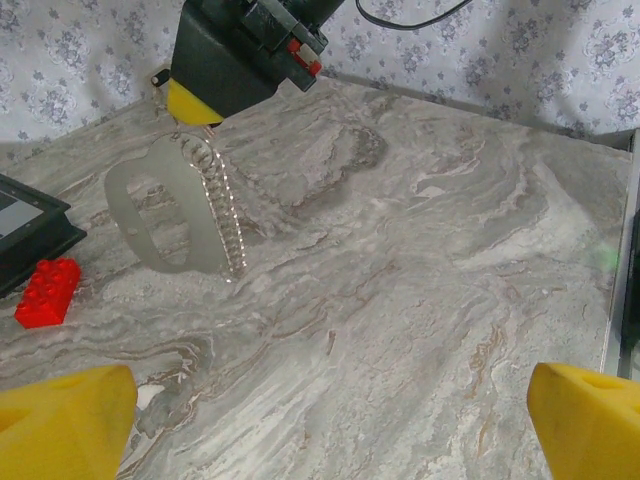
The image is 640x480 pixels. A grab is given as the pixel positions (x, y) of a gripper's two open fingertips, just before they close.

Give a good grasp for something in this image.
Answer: [[172, 203], [245, 157]]

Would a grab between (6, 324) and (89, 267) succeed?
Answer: Yes

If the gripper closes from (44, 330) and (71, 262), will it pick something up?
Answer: Yes

